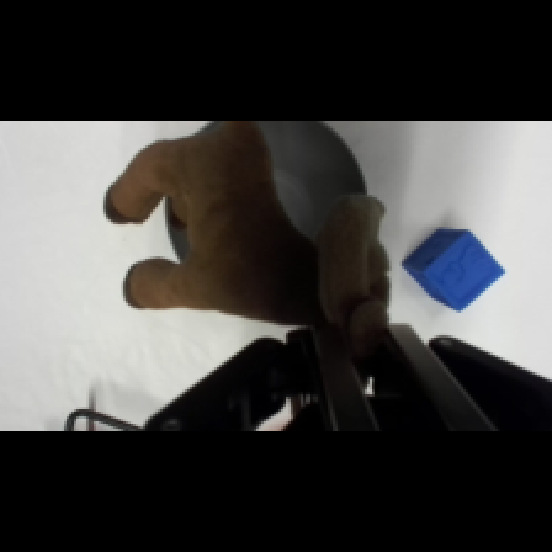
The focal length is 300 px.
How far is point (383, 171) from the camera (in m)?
0.311
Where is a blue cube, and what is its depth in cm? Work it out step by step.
Location: (452, 267)
Edge pixels: (429, 239), (478, 295)
Size in pixels = √((478 − 429)² + (295 − 239)²) = 74 px
Actual size ≈ 7.0 cm
Distance = focal length × actual size / size in pixels = 300 × 7.0 / 74 = 28.4 cm
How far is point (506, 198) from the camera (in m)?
0.317
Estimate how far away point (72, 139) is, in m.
0.305
